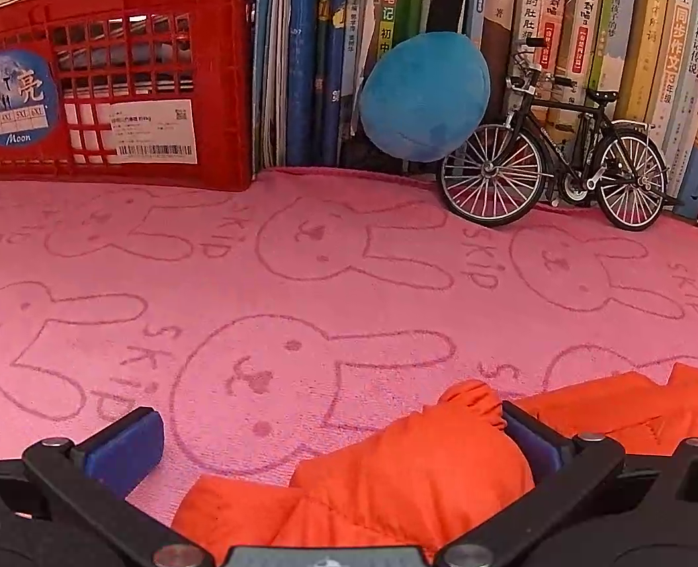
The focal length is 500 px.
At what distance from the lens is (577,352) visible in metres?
0.20

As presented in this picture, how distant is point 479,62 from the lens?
0.24 metres

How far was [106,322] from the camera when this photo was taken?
0.19 metres

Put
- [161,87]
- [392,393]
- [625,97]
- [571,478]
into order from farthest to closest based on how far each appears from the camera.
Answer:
[625,97] > [161,87] > [392,393] > [571,478]

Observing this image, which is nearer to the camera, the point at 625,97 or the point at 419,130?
the point at 419,130

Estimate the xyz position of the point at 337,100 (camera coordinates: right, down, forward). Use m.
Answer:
(-0.006, -0.106, 0.273)

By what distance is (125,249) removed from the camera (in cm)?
23.4

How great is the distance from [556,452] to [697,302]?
0.667 feet

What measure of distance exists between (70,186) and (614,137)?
1.179ft

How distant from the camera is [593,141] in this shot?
0.28 metres

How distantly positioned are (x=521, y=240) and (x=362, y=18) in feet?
0.49

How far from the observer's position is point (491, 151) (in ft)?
0.90

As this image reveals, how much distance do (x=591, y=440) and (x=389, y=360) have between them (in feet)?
0.33

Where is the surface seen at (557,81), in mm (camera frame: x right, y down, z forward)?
(135, -130, 279)

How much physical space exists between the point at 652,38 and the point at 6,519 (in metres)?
0.39

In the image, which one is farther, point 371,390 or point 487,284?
point 487,284

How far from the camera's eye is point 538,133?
10.66 inches

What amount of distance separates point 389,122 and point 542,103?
0.351 ft

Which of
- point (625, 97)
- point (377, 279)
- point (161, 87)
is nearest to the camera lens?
point (377, 279)

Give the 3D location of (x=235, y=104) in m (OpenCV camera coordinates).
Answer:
(-0.063, -0.102, 0.261)

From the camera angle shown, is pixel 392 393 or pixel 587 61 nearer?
pixel 392 393

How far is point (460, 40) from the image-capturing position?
0.23 metres

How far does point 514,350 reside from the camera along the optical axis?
19.4 cm
